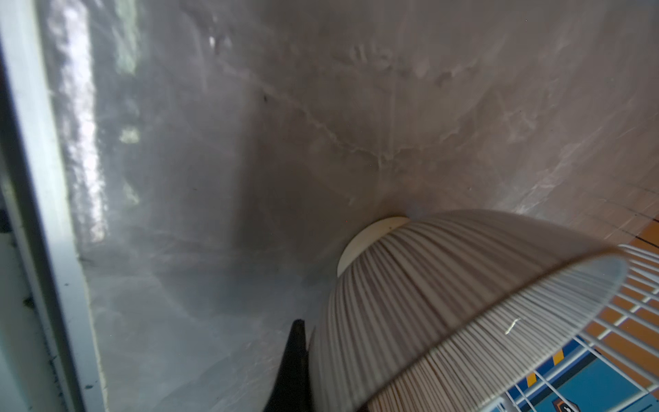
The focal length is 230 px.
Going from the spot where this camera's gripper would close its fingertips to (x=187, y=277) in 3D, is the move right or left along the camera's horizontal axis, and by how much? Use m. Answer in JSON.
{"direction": "left", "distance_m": 0.048}

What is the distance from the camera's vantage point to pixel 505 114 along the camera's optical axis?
0.107 metres

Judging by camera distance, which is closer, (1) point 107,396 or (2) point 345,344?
(2) point 345,344

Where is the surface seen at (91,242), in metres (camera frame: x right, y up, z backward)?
(-0.066, -0.012, -0.066)

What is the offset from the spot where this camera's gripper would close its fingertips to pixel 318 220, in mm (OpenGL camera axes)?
(0, 42, 0)

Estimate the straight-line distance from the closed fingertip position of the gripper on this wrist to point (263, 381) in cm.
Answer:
8.1

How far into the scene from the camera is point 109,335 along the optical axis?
0.083m

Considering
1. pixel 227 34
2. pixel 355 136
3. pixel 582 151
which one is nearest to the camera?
pixel 227 34

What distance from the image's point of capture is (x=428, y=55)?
7.7 centimetres

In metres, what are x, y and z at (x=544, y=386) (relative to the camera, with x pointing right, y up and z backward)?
(0.491, -0.387, -0.509)

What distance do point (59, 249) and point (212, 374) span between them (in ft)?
0.300

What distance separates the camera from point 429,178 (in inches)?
4.26

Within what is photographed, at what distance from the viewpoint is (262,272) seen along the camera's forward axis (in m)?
0.097

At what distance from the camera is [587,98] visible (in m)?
0.126

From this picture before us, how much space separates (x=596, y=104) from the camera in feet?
0.437

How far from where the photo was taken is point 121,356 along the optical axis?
0.090 m

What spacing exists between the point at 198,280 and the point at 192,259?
0.010 metres

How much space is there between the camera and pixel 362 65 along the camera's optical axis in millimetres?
70

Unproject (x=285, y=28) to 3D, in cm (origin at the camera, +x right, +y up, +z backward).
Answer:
(-0.9, 4.0, -5.9)

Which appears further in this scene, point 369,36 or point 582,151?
point 582,151

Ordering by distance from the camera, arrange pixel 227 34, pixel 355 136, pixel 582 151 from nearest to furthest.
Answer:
pixel 227 34
pixel 355 136
pixel 582 151

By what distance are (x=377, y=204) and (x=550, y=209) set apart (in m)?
0.178

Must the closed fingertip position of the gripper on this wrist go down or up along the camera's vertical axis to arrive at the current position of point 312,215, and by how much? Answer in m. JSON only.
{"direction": "up", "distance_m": 0.044}

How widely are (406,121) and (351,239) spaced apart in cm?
5.3

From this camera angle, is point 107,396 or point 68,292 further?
point 107,396

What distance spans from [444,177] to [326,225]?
63 mm
